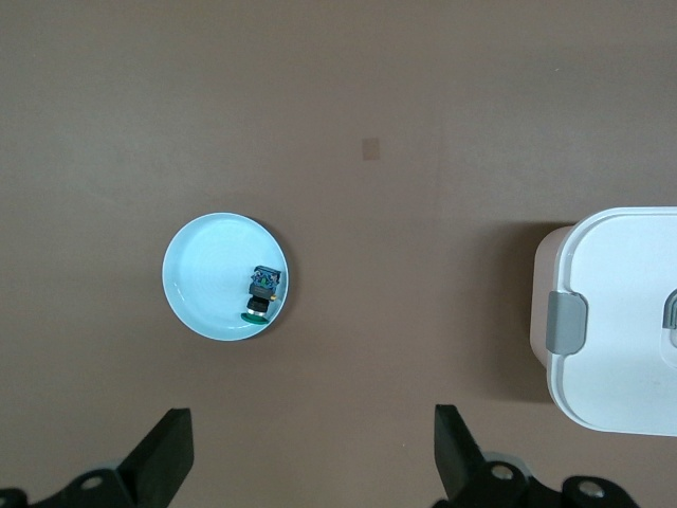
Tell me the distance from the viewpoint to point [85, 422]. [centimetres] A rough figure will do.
The depth is 65 centimetres.
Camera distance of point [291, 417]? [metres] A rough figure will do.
0.62 metres from the camera.
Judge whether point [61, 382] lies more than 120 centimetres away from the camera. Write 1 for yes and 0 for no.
0
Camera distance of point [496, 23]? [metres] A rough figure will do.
Roughly 0.54 metres from the viewpoint.
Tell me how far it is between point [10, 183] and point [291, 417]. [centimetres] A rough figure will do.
About 56 centimetres, straight-line.
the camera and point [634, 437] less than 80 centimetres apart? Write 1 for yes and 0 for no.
1
